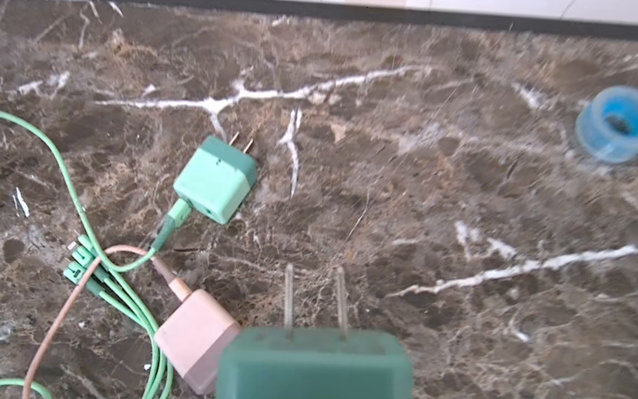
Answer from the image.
When the spot at (362,116) and the spot at (573,287) are compared by distance to the camera, the closer is the spot at (573,287).
Relative to the camera, the spot at (537,282) sits at a depth of 25.6 cm.
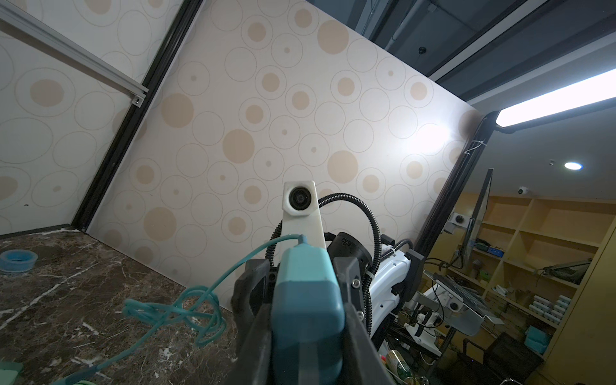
When the spot at (94,309) and the spot at (343,91) are compared by distance to the camera, the closer is the spot at (94,309).
Relative to the camera, the spot at (474,46) sits at a depth of 182.1 cm.
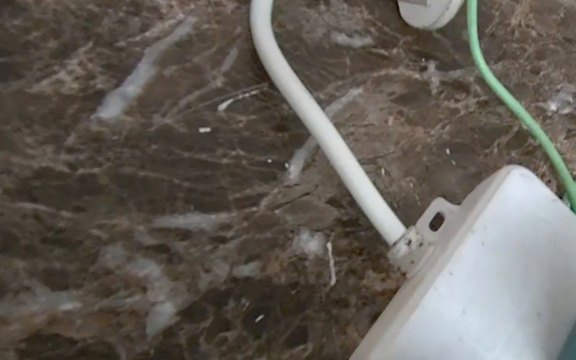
When the spot at (208,121) and the spot at (379,357) are compared by distance to the camera, the closer is the spot at (379,357).
Relative to the camera, the spot at (297,175) sits at a depth of 16.0 cm.
